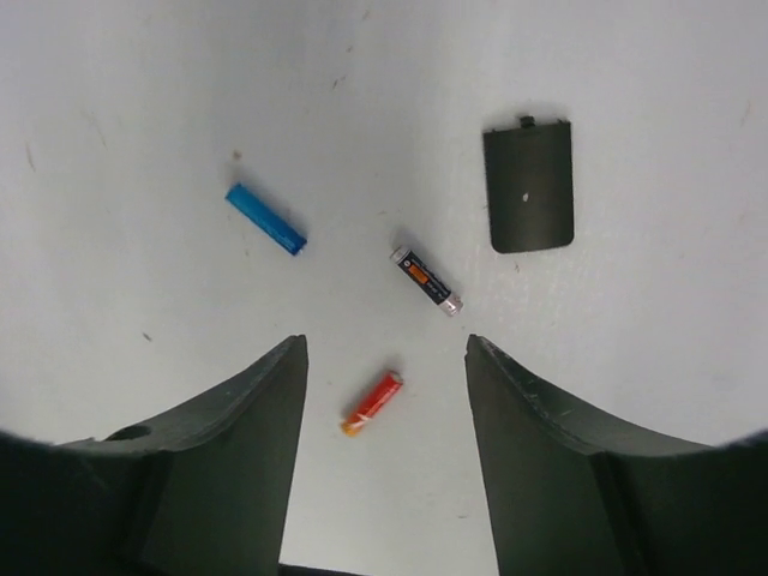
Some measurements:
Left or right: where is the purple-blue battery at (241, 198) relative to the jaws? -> Left
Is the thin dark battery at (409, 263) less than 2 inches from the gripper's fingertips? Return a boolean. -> False
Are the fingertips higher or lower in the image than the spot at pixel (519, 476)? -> Higher
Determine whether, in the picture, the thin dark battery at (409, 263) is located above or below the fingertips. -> Above
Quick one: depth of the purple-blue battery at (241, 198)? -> 9 inches
